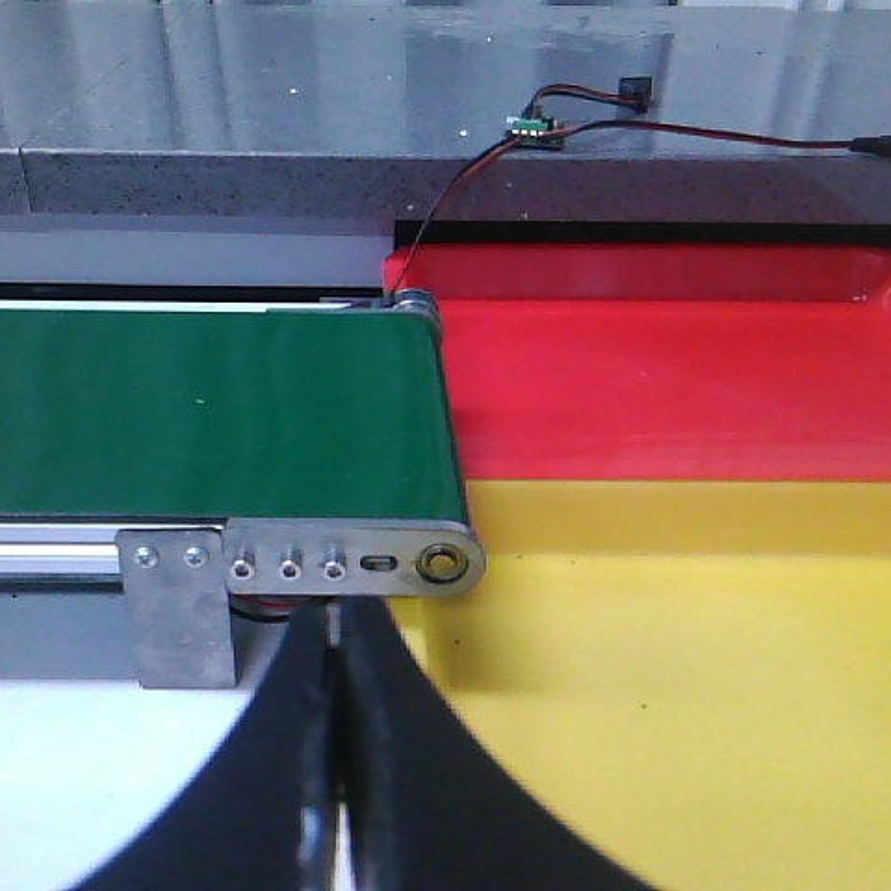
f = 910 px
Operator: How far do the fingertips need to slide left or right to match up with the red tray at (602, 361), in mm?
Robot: Right: 147 mm.
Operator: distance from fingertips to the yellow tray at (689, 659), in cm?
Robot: 25 cm.
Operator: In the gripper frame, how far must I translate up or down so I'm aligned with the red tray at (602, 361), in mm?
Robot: Down: 76 mm.
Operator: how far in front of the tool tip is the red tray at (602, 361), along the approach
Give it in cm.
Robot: 40 cm.
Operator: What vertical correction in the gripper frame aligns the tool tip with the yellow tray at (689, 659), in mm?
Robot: Down: 121 mm.
